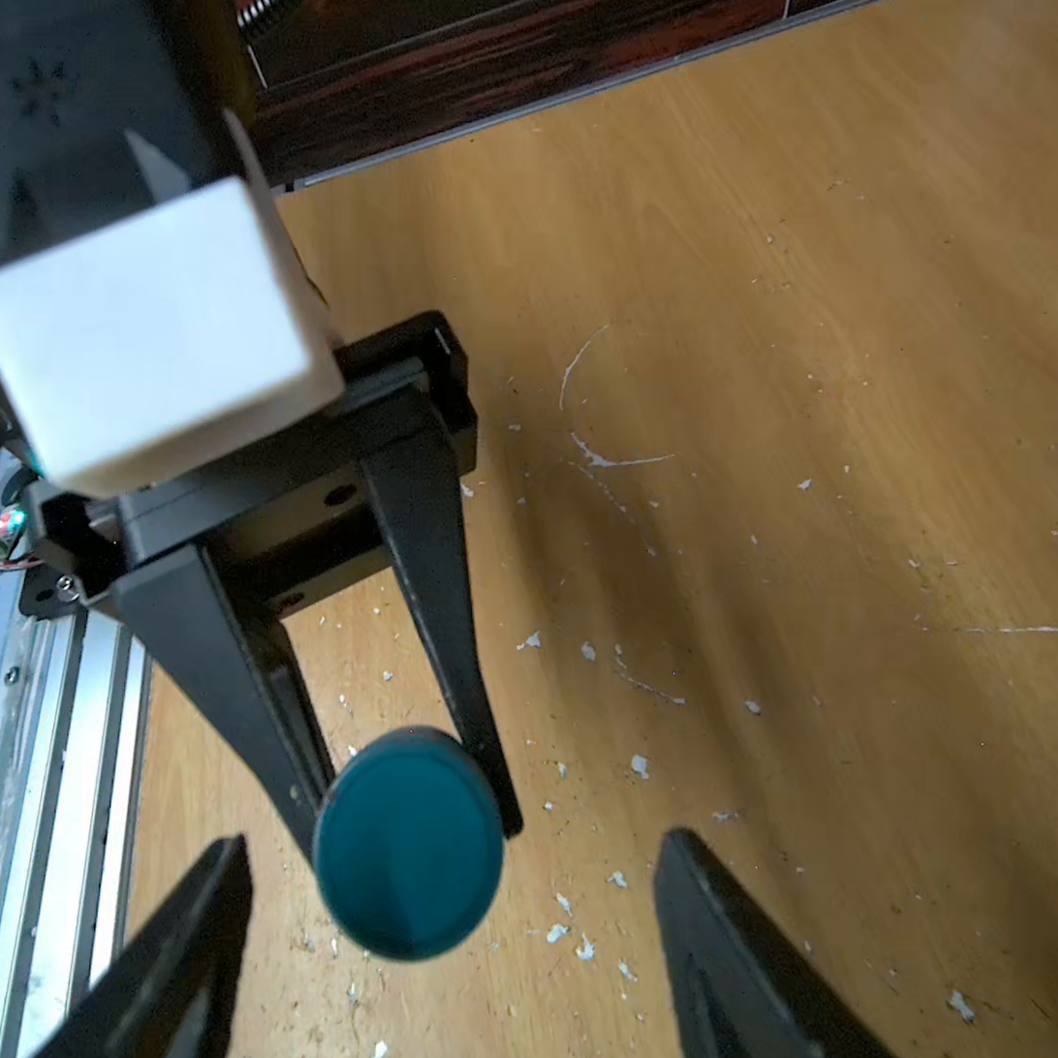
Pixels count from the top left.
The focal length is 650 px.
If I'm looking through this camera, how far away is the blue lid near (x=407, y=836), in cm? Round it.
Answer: 11 cm
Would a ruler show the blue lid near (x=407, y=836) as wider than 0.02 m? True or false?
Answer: true
